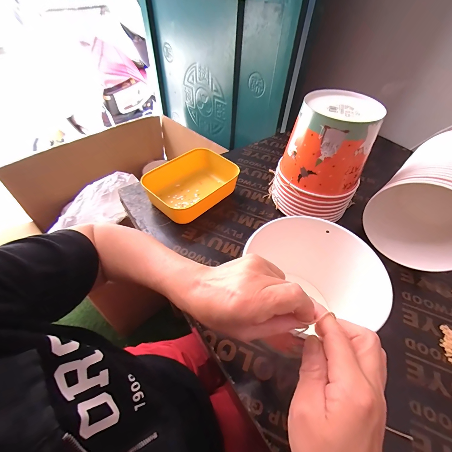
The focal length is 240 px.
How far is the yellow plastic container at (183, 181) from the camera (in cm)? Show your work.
Edges: (154, 206), (232, 162)
Physical size ≈ 20.1 cm
Size in pixels = sqrt((232 - 154)^2 + (206 - 162)^2) = 90 px
Depth = focal length * physical size / size in pixels = 240 * 20.1 / 90 = 53.6 cm
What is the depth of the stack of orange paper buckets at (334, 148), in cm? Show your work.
Edges: (351, 91), (302, 215)
Physical size ≈ 26.0 cm
Size in pixels = sqrt((351 - 302)^2 + (215 - 91)^2) = 133 px
Depth = focal length * physical size / size in pixels = 240 * 26.0 / 133 = 46.9 cm
